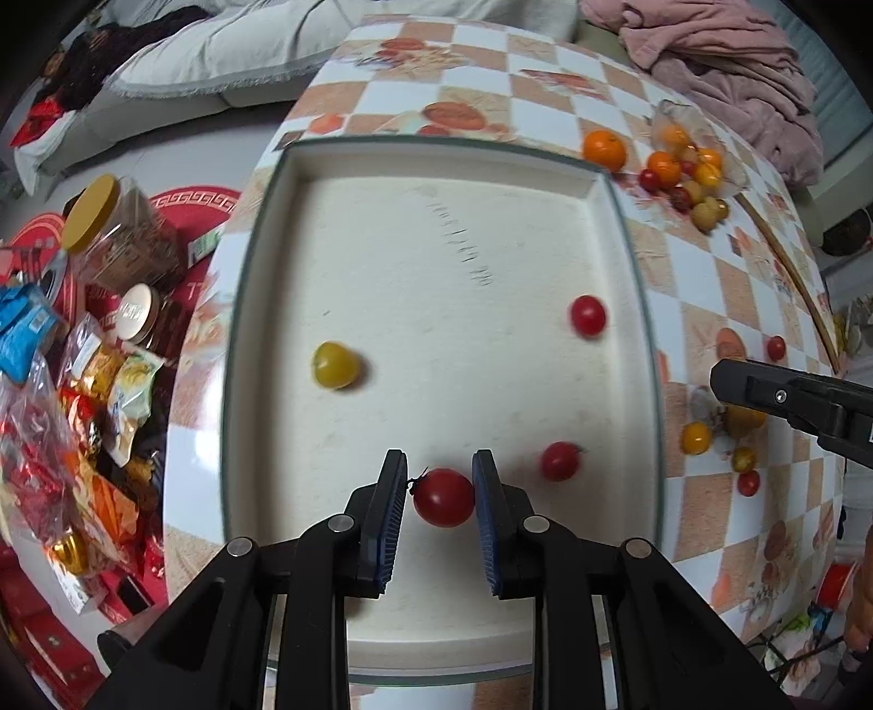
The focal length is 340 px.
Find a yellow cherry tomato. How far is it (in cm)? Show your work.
Position in the image: (334, 364)
Opposite edges: (312, 365), (359, 365)
Size in the image = 359 - 312 = 47 px
True size ≈ 2.2 cm
Distance = focal length * true size / size in the image = 340 * 2.2 / 47 = 15.9 cm
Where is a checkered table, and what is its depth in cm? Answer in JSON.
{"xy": [709, 284], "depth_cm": 20.9}
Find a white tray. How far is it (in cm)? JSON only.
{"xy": [436, 163], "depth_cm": 18.4}
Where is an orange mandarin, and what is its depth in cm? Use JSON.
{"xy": [604, 149], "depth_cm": 19.4}
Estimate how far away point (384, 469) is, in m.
0.105
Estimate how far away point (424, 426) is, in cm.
16.2
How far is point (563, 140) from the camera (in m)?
0.222
